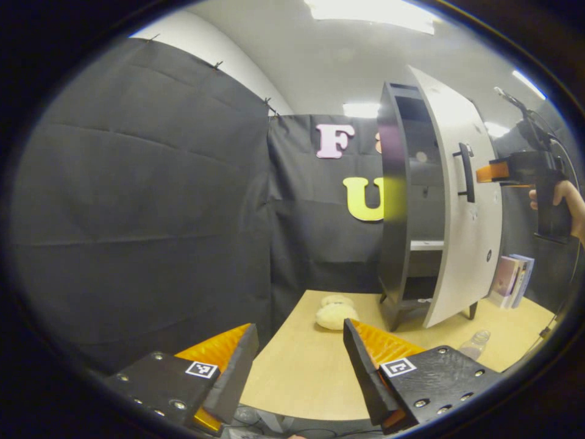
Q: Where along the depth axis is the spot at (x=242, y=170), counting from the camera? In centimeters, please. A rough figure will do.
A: 111
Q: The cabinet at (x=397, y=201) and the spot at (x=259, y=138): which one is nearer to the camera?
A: cabinet at (x=397, y=201)
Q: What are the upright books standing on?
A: The books are standing on the light wooden tabletop.
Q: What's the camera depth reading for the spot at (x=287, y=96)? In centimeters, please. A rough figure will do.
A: 288
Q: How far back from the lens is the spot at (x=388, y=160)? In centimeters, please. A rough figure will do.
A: 72
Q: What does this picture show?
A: A fisheye view shows a two-jawed gripper facing a wooden tabletop with a small cabinet, a pale soft-looking object and some books, in front of black curtains.
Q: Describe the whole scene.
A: Two black gripper jaws with orange parts and square printed markers reach towards a light wooden table holding a dark cabinet with its white door open, a pale yellowish soft-looking object and a few books. Black curtains hang behind, with colourful letters including a pink F and a yellow-green U. At the right, a person's hand holds another black and orange device near the cabinet door.
